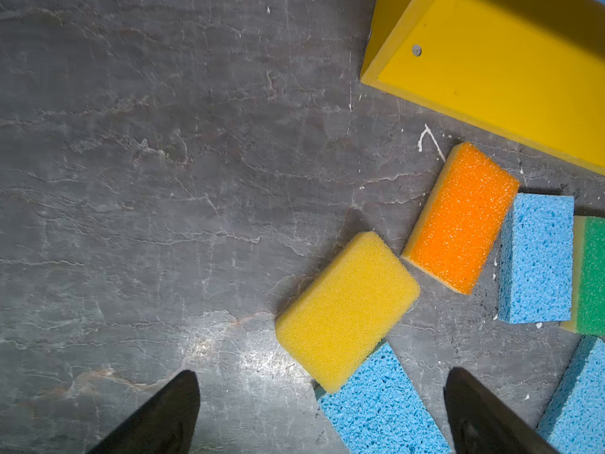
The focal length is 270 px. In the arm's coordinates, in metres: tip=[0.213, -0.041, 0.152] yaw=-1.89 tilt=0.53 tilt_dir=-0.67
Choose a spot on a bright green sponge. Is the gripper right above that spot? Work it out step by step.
Bright green sponge: at (604, 238)
Going straight down, the gripper lands at: (288, 302)
Offset right in the image ≈ 0.325 m
Offset up in the image ≈ 0.049 m
Image right, in the arm's axes = (cos(yaw), sin(yaw)) = (cos(-1.89), sin(-1.89)) = (-0.314, -0.949)
Image up, in the arm's axes = (-sin(yaw), cos(yaw)) = (0.949, -0.314)
Move = offset right · image right + offset up · image up = 0.325 · (-0.314, -0.949) + 0.049 · (0.949, -0.314) = (-0.056, -0.324) m
New position = tip + move = (0.213, -0.041) + (-0.056, -0.324) = (0.157, -0.365) m
Distance to move = √((-0.056)² + (-0.324)²) = 0.329 m
Lined up (within 0.02 m)? 0.329 ≥ 0.02, so no
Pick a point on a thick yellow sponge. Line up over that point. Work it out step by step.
Thick yellow sponge: at (336, 322)
Going straight down, the gripper lands at: (288, 302)
Offset right in the image ≈ 0.037 m
Offset up in the image ≈ -0.014 m
Image right, in the arm's axes = (cos(yaw), sin(yaw)) = (cos(-1.89), sin(-1.89)) = (-0.314, -0.949)
Image up, in the arm's axes = (-sin(yaw), cos(yaw)) = (0.949, -0.314)
Move = offset right · image right + offset up · image up = 0.037 · (-0.314, -0.949) + (-0.014) · (0.949, -0.314) = (-0.025, -0.031) m
New position = tip + move = (0.213, -0.041) + (-0.025, -0.031) = (0.188, -0.072) m
Distance to move = √((-0.025)² + (-0.031)²) = 0.040 m
Lined up before moving (within 0.02 m)? 0.040 ≥ 0.02, so no
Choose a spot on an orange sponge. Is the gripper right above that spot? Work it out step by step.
Orange sponge: at (474, 192)
Going straight down, the gripper lands at: (288, 302)
Offset right in the image ≈ 0.169 m
Offset up in the image ≈ 0.088 m
Image right, in the arm's axes = (cos(yaw), sin(yaw)) = (cos(-1.89), sin(-1.89)) = (-0.314, -0.949)
Image up, in the arm's axes = (-sin(yaw), cos(yaw)) = (0.949, -0.314)
Move = offset right · image right + offset up · image up = 0.169 · (-0.314, -0.949) + 0.088 · (0.949, -0.314) = (0.030, -0.188) m
New position = tip + move = (0.213, -0.041) + (0.030, -0.188) = (0.243, -0.229) m
Distance to move = √(0.030² + (-0.188)²) = 0.190 m
Lined up (within 0.02 m)? 0.190 ≥ 0.02, so no
